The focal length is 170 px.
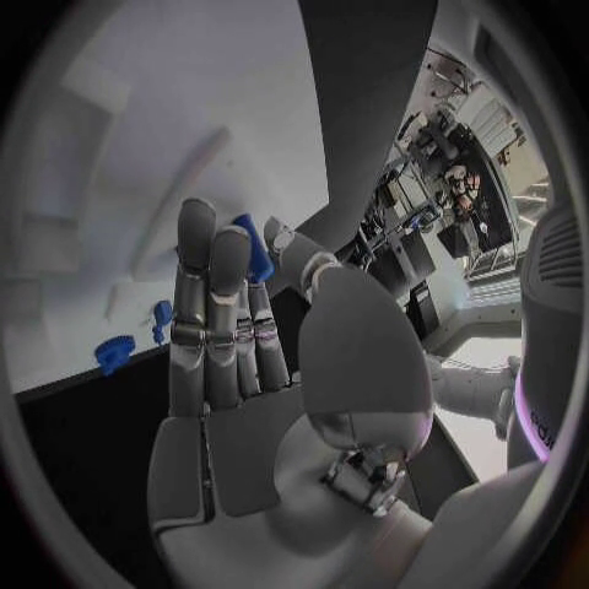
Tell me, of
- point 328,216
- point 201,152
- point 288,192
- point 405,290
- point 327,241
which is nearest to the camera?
point 201,152

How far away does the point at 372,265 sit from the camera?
48.79 inches

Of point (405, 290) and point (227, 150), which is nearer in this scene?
point (227, 150)

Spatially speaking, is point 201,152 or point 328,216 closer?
point 201,152

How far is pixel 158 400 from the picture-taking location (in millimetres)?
546

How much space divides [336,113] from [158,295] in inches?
7.92

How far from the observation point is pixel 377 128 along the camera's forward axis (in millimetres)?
114

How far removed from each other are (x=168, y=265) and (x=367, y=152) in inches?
8.46

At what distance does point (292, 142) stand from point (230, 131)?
4.4 cm

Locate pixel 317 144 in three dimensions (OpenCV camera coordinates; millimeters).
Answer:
(20, -88, 101)

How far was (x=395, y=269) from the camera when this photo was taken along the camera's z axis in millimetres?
1101

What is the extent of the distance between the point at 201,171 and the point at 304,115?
0.210ft

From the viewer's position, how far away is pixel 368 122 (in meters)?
0.10

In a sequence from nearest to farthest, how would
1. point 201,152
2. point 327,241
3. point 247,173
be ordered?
point 201,152 < point 247,173 < point 327,241

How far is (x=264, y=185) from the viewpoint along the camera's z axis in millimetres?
111

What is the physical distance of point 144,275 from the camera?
9.9 cm

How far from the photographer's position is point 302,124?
0.264ft

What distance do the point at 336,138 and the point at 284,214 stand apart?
78 millimetres

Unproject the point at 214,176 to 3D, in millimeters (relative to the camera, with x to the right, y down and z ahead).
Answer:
(-43, -53, 79)

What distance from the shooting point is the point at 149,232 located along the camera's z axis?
0.08 metres

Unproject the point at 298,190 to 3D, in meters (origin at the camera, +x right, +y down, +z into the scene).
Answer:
(0.009, -0.077, 0.143)

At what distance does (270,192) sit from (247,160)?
3.9 centimetres

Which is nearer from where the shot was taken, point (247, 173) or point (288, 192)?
point (247, 173)
